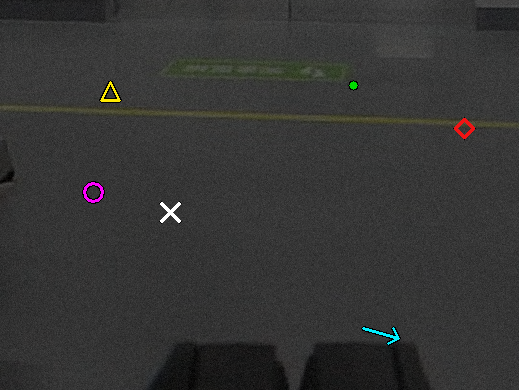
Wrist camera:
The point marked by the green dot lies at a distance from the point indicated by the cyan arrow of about 6 feet.
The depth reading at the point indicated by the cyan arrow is 6 feet.
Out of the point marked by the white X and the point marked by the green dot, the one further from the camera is the point marked by the green dot.
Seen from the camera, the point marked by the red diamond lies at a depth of 10 feet.
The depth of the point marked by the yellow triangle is 11 feet.
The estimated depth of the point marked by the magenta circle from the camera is 8 feet.
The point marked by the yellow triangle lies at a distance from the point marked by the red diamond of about 4 feet.
